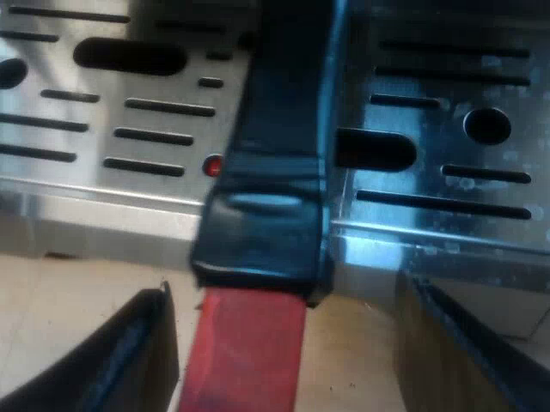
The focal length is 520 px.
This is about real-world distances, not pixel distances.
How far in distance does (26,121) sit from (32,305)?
9.1 cm

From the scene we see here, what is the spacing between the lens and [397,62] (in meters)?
0.24

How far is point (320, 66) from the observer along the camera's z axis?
11.5 cm

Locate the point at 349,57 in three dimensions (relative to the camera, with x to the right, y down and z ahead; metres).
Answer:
(0.031, -0.072, 0.241)

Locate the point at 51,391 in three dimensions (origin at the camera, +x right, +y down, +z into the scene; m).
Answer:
(-0.032, 0.025, 0.074)

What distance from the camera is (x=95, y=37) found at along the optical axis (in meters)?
0.26

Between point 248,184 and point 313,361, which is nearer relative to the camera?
point 248,184

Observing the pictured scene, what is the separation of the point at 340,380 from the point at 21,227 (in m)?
0.16

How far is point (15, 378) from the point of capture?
0.25m

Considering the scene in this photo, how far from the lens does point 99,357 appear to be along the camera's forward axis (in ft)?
0.28

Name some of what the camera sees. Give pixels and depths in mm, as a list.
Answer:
- handle (275, 172): 103 mm

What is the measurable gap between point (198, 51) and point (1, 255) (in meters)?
0.15

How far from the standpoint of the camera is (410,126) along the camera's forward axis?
22.3cm

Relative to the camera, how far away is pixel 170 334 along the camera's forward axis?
114 mm

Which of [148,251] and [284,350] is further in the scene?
[148,251]

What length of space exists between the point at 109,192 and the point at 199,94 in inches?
2.36

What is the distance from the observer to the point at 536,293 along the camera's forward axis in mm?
194

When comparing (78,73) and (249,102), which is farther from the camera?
(78,73)
